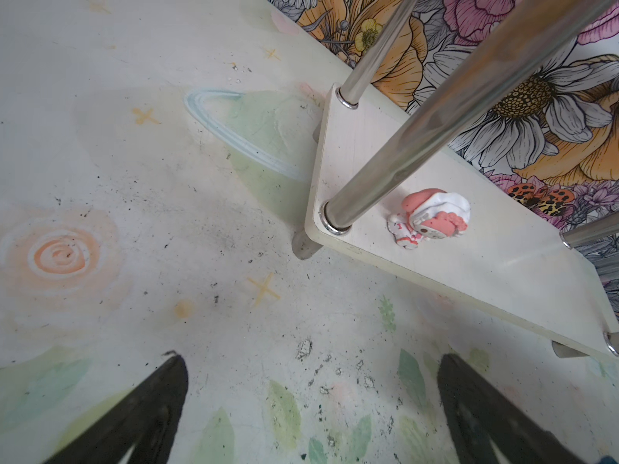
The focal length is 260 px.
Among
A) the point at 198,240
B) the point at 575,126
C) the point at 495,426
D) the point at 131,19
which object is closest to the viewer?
the point at 495,426

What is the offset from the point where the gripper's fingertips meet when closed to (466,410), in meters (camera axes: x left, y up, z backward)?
(-0.047, -0.004, 0.014)

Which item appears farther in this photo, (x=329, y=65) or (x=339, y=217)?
(x=329, y=65)

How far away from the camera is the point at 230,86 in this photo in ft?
1.020

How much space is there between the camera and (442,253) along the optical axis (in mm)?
263

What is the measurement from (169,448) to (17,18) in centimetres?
34.5

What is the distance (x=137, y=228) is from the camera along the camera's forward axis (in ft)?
0.670

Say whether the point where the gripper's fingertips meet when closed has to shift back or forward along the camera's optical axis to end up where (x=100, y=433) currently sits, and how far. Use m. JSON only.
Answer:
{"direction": "back", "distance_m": 0.031}

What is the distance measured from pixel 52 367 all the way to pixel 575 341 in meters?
0.509

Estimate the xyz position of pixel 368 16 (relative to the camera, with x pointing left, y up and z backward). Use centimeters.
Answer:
(-10.6, 35.7, -44.5)

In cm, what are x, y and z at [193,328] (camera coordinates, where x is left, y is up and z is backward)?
(8.5, -6.6, -19.6)

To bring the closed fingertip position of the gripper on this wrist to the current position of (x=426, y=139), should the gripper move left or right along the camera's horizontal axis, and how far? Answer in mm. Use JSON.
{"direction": "right", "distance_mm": 60}

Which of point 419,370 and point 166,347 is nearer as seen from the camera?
point 166,347

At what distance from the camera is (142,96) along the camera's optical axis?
0.251m

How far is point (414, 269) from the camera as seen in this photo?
0.767 ft

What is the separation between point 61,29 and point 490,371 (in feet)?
1.872

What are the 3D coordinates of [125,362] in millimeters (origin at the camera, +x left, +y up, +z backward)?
(116, -77, -171)

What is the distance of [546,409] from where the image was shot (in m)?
0.343

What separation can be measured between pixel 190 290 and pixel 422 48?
526 millimetres

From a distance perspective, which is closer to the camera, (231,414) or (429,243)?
(231,414)

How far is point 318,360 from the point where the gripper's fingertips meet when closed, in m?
0.144

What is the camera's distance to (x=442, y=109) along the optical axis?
12.3 cm

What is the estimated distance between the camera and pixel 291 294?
9.51 inches

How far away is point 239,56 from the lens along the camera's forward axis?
34.0 centimetres

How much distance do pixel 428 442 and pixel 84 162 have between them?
37.2 cm

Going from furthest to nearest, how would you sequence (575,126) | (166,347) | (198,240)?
(575,126)
(198,240)
(166,347)

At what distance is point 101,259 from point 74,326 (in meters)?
0.042
